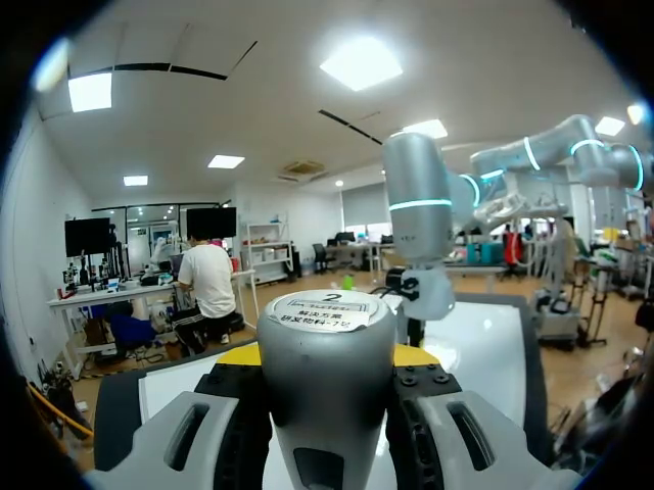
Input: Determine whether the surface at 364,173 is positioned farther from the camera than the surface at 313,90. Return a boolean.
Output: True
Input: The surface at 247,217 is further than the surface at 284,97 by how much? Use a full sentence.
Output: How much farther the surface at 247,217 is than the surface at 284,97 from the camera: 2.94m.
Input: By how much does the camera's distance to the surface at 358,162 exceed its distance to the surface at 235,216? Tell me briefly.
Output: Depth-wise, the surface at 358,162 exceeds the surface at 235,216 by 2.05m.
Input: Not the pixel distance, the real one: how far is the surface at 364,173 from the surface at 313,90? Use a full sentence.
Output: As the crow flies, the surface at 364,173 to the surface at 313,90 is 3.21m.
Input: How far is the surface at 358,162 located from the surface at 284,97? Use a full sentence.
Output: In the real scene, the surface at 358,162 and the surface at 284,97 are separated by 2.68m, point to point.
